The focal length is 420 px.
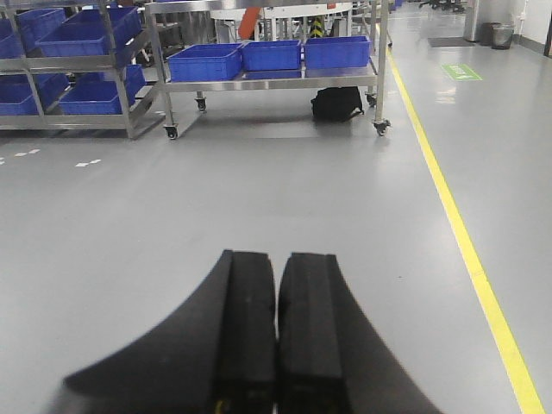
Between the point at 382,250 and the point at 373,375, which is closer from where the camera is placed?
the point at 373,375

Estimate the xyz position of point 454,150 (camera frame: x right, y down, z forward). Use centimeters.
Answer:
(106.3, -22.9, 251.1)

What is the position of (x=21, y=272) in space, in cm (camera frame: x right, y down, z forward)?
(-101.9, 33.9, 176.1)

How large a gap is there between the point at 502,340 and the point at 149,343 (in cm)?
148.3

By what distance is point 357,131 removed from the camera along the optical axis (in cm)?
268.4

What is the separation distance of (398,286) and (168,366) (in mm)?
1555

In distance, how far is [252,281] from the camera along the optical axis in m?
0.105

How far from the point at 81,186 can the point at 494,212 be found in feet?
6.814

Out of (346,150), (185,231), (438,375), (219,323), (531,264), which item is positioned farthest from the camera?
(346,150)

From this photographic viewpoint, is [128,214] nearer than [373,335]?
No

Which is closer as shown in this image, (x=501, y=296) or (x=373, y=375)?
(x=373, y=375)

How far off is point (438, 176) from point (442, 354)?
110.6 centimetres

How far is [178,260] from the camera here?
1.759m

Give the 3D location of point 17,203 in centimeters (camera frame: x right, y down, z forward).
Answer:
(-132.8, 7.4, 226.2)

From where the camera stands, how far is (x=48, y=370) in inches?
52.36

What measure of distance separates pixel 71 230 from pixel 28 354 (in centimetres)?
69.9

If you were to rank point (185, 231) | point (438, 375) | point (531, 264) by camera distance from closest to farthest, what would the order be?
point (438, 375)
point (531, 264)
point (185, 231)

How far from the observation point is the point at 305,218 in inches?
74.06

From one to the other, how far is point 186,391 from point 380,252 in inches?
65.27

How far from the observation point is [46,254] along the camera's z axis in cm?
185.3

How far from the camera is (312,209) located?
1950 millimetres

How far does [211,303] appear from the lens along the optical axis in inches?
3.66

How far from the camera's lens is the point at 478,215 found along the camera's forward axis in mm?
1880
